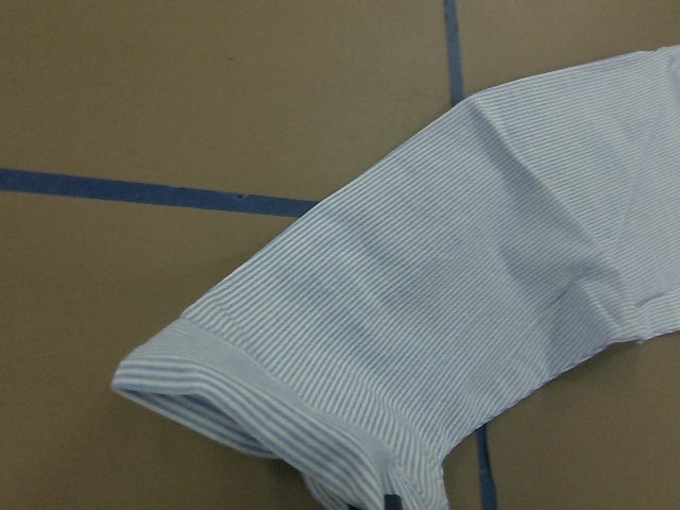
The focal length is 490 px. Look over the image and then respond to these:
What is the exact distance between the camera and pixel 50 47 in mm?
228

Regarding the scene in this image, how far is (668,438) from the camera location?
1.024 ft

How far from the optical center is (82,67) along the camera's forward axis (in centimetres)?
23.1

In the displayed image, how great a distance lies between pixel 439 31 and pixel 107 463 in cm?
30.5

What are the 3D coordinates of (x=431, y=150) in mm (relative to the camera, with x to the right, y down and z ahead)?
(53, -63, 287)

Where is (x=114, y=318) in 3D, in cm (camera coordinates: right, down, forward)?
(-9.6, 2.5, 20.9)

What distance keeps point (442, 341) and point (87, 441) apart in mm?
169

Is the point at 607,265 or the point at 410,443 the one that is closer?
the point at 410,443

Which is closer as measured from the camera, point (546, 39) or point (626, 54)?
point (546, 39)

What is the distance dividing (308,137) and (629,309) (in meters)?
0.229

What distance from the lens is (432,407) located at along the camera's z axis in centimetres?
24.9

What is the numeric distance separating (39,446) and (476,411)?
199mm

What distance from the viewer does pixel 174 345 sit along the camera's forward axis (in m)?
0.195

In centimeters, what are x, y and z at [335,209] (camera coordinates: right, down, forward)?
(-0.3, -2.5, 25.2)

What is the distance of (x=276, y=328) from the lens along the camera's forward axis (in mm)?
225

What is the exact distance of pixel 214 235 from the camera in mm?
234

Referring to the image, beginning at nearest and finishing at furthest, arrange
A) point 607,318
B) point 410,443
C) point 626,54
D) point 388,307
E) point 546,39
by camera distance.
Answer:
point 410,443
point 388,307
point 607,318
point 546,39
point 626,54

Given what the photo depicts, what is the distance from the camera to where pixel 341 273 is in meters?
0.244

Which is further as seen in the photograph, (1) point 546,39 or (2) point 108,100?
(1) point 546,39

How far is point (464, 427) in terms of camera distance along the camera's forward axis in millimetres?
254

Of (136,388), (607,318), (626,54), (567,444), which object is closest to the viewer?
(136,388)

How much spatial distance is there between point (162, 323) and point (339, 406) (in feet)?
0.283

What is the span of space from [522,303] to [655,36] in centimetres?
29.3
